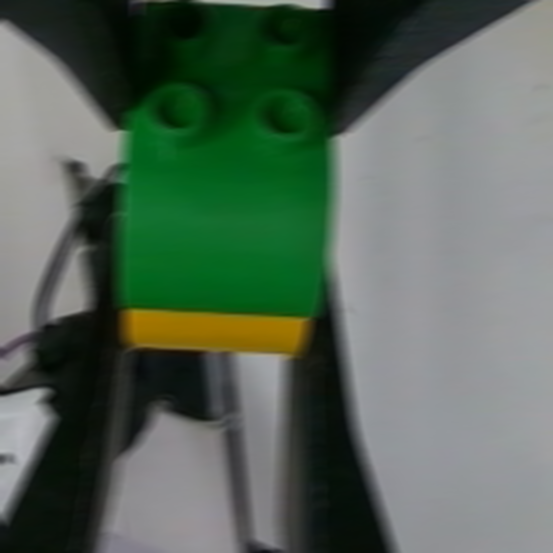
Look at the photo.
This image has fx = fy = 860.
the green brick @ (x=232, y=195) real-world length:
4.9 cm
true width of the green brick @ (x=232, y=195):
3.1 cm
